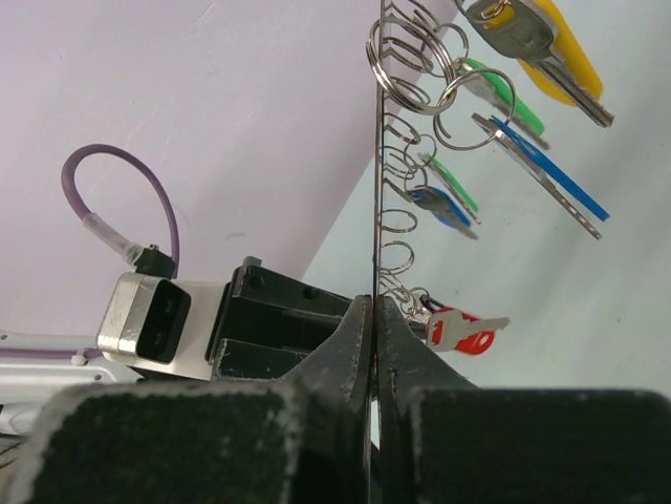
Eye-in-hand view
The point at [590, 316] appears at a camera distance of 37.2 cm.
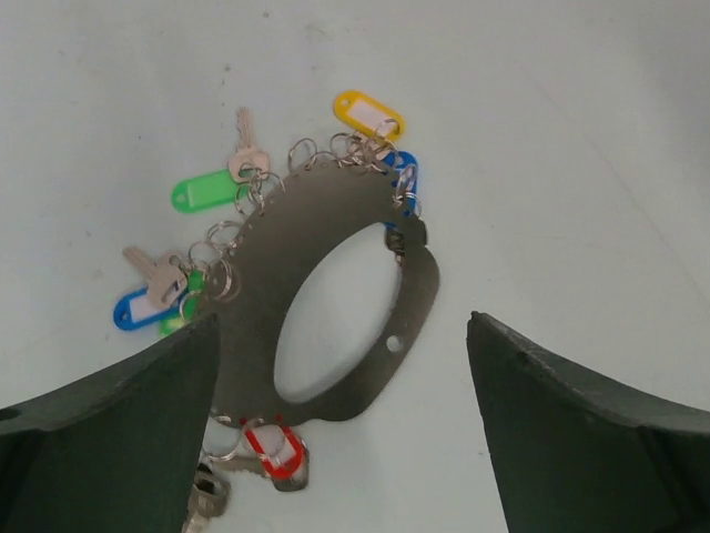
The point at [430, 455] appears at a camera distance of 25.2 cm.
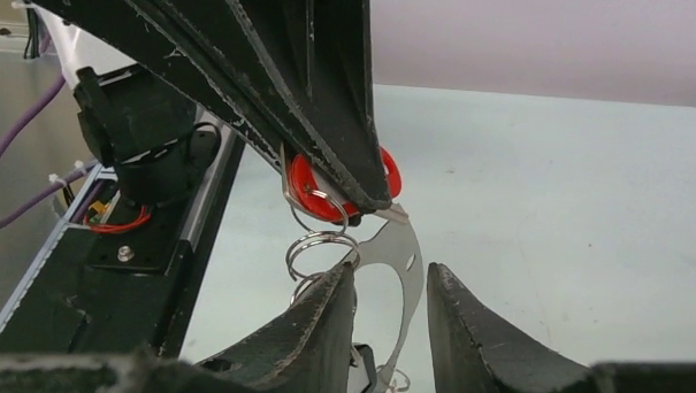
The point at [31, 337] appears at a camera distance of 41.3 cm.
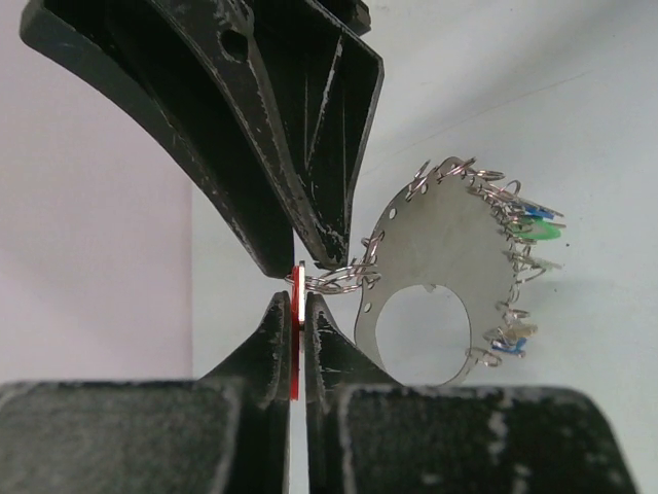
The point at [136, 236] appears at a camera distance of 69.4 cm.
